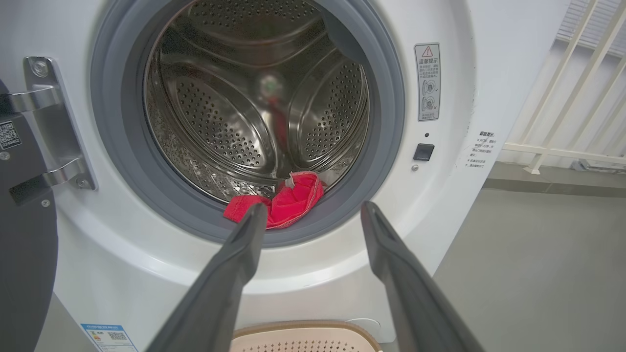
camera range to the surface at (398, 252): 74 millimetres.
the surface at (548, 320) depth estimate: 645 millimetres.
camera range to the surface at (511, 86): 250 millimetres.
